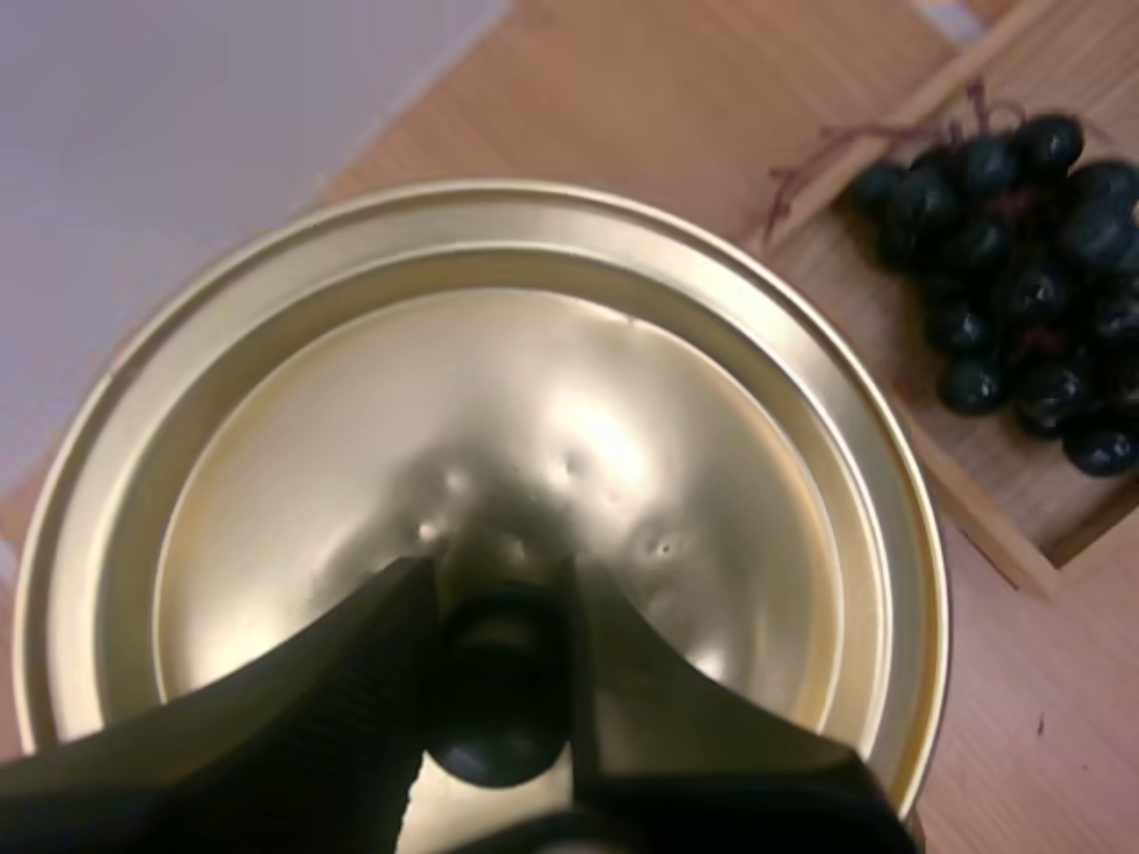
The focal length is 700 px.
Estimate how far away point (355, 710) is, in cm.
8.7
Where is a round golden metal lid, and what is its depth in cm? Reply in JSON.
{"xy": [511, 378], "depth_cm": 14.4}
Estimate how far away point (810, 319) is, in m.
0.140
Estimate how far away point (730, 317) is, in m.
0.142
